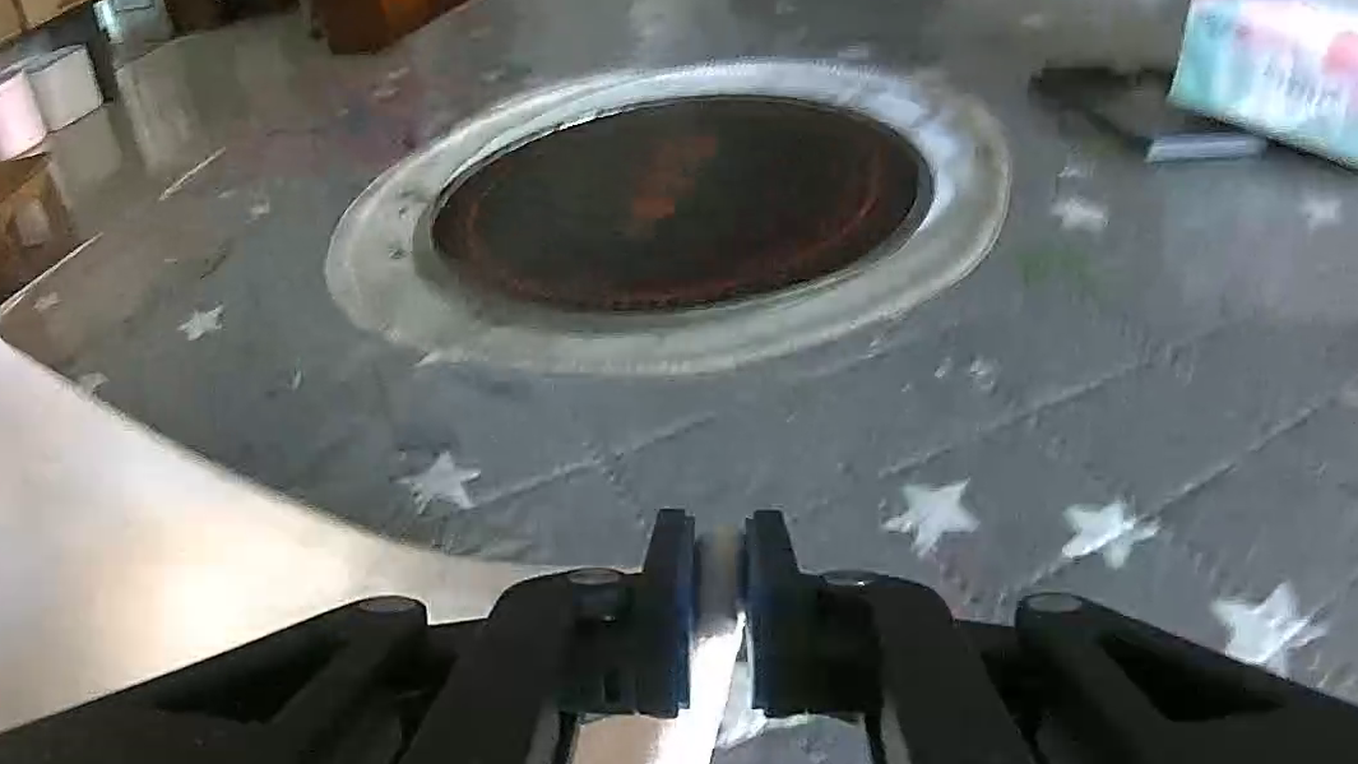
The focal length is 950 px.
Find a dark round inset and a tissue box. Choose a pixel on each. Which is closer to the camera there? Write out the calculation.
Dark round inset: pixel (698, 202), depth ≈ 40.6 cm
Tissue box: pixel (1292, 52), depth ≈ 35.8 cm
Depths: 35.8 < 40.6
Closer: tissue box
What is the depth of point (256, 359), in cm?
33.4
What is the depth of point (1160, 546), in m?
0.211
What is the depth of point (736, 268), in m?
0.353
